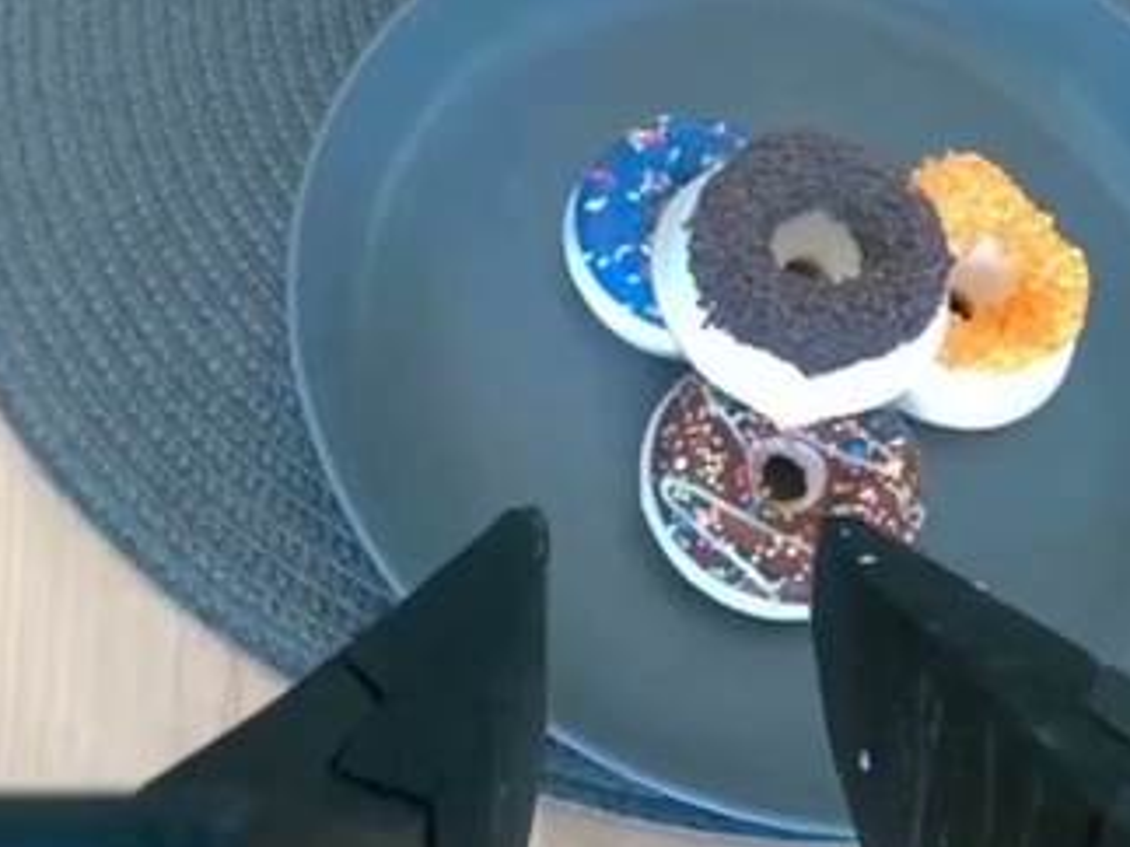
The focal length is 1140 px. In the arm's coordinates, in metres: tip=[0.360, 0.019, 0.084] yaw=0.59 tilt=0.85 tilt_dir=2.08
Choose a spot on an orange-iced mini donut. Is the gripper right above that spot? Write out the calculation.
Orange-iced mini donut: pixel (991, 379)
Going straight down, the gripper lands at: (608, 740)
Error right in the picture ≈ 0.069 m
Error up in the picture ≈ 0.064 m
Picture right, in the arm's axes = (cos(yaw), sin(yaw)) = (cos(0.59), sin(0.59)) = (0.831, 0.556)
Picture up, in the arm's axes = (-sin(yaw), cos(yaw)) = (-0.556, 0.831)
Move = error right × picture right + error up × picture up = 0.069 × (0.831, 0.556) + 0.064 × (-0.556, 0.831) = (0.022, 0.092) m
Goal = tip + move = (0.360, 0.019) + (0.022, 0.092) = (0.382, 0.111) m
Distance to move = √(0.022² + 0.092²) = 0.095 m
Lined up (within 0.02 m)? 0.095 ≥ 0.02, so no
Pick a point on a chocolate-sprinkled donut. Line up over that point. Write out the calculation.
Chocolate-sprinkled donut: pixel (743, 481)
Going straight down, the gripper lands at: (608, 740)
Error right in the picture ≈ 0.023 m
Error up in the picture ≈ 0.043 m
Picture right, in the arm's axes = (cos(yaw), sin(yaw)) = (cos(0.59), sin(0.59)) = (0.831, 0.556)
Picture up, in the arm's axes = (-sin(yaw), cos(yaw)) = (-0.556, 0.831)
Move = error right × picture right + error up × picture up = 0.023 × (0.831, 0.556) + 0.043 × (-0.556, 0.831) = (-0.005, 0.049) m
Goal = tip + move = (0.360, 0.019) + (-0.005, 0.049) = (0.355, 0.068) m
Distance to move = √((-0.005)² + 0.049²) = 0.049 m
Already lined up (within 0.02 m)? 0.049 ≥ 0.02, so no
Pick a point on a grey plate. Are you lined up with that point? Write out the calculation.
Grey plate: pixel (760, 1)
Going straight down, the gripper lands at: (608, 740)
Error right in the picture ≈ 0.037 m
Error up in the picture ≈ 0.167 m
Picture right, in the arm's axes = (cos(yaw), sin(yaw)) = (cos(0.59), sin(0.59)) = (0.831, 0.556)
Picture up, in the arm's axes = (-sin(yaw), cos(yaw)) = (-0.556, 0.831)
Move = error right × picture right + error up × picture up = 0.037 × (0.831, 0.556) + 0.167 × (-0.556, 0.831) = (-0.062, 0.159) m
Goal = tip + move = (0.360, 0.019) + (-0.062, 0.159) = (0.298, 0.178) m
Distance to move = √((-0.062)² + 0.159²) = 0.171 m
Lined up (within 0.02 m)? 0.171 ≥ 0.02, so no
